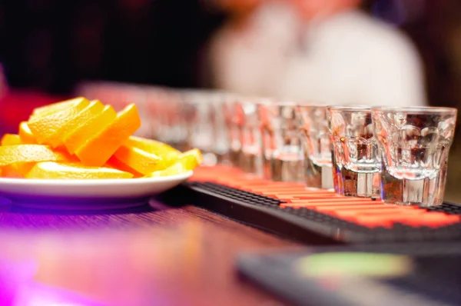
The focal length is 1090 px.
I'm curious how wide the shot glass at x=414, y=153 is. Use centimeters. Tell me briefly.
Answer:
Measured across, the shot glass at x=414, y=153 comes to 4.2 cm.
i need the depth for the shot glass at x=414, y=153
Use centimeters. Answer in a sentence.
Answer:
The shot glass at x=414, y=153 is at a depth of 67.7 cm.
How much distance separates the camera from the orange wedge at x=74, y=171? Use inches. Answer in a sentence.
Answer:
Along the camera's viewing axis, the orange wedge at x=74, y=171 is 28.2 in out.
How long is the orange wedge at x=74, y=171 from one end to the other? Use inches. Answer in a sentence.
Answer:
Lengthwise, the orange wedge at x=74, y=171 comes in at around 2.7 in.
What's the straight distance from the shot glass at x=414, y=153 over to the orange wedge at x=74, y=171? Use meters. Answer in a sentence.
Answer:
A straight line from the shot glass at x=414, y=153 to the orange wedge at x=74, y=171 would be 0.221 m long.
